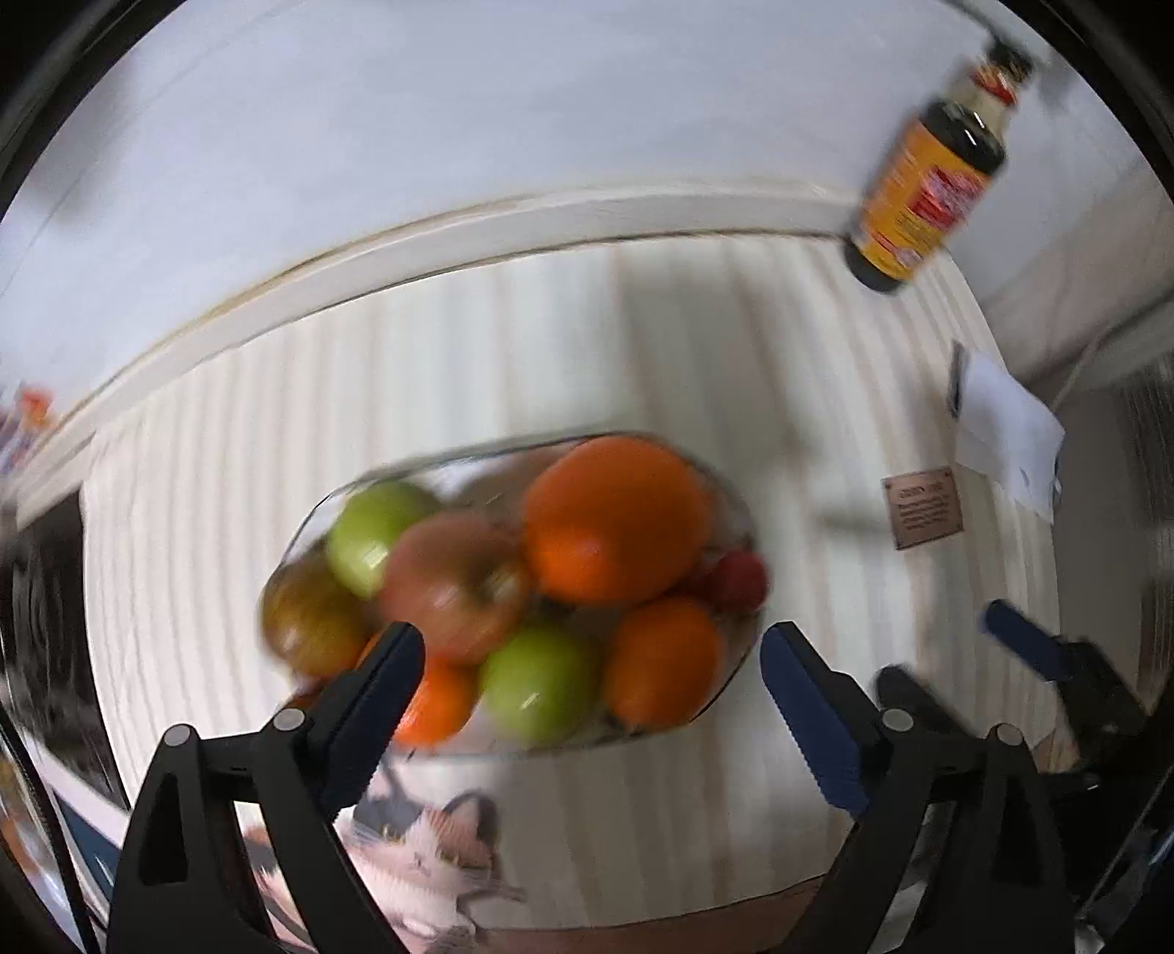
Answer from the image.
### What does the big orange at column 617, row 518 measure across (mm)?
83 mm, roughly.

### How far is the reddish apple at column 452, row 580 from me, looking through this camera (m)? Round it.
The depth is 0.15 m.

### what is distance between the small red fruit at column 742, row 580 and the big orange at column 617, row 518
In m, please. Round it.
I get 0.07 m.

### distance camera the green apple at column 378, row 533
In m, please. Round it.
Close to 0.20 m.

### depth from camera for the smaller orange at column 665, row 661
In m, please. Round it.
That's 0.18 m.

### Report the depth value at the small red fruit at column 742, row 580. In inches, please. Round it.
Roughly 8 in.

